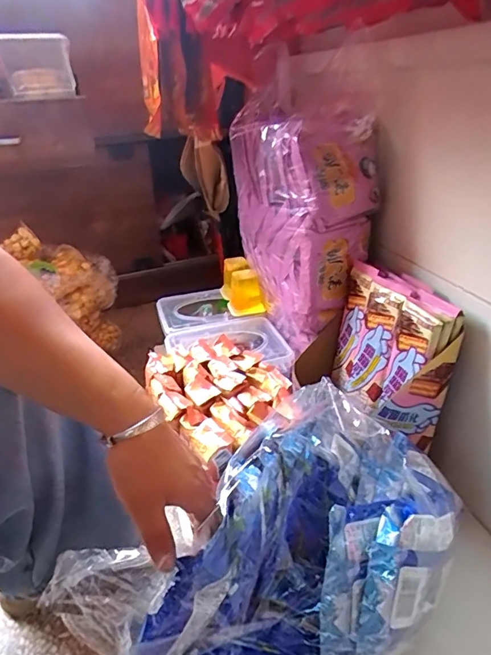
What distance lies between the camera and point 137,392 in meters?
0.341

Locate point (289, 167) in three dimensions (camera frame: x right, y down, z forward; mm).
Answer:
(61, -223, 634)

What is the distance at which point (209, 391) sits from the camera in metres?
0.554

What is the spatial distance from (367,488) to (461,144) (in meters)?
0.391

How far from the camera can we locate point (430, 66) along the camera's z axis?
476 mm

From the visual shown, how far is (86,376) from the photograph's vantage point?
336mm

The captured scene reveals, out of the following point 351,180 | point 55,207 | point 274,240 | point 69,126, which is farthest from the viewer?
point 55,207

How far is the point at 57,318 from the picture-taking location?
1.178ft

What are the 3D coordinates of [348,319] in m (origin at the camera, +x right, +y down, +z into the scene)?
(0.154, -0.012, 0.681)

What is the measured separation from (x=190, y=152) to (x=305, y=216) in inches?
22.21

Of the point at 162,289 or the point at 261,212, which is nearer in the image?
the point at 261,212

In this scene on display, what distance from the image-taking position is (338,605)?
0.379 metres

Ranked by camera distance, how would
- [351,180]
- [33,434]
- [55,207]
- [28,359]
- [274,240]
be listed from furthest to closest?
[55,207]
[274,240]
[351,180]
[33,434]
[28,359]

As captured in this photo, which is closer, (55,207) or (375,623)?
(375,623)

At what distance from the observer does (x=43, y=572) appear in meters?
0.553

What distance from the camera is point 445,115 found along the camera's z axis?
1.698ft

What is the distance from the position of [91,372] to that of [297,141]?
431mm

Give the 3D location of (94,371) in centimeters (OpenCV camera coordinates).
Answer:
(-11.2, 3.3, 33.8)

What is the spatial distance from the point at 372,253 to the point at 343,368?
0.180 metres

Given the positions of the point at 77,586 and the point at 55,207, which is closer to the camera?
the point at 77,586

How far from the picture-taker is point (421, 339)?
1.792 feet

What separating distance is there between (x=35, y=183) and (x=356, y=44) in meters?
0.878

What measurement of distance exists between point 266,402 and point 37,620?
1.436ft
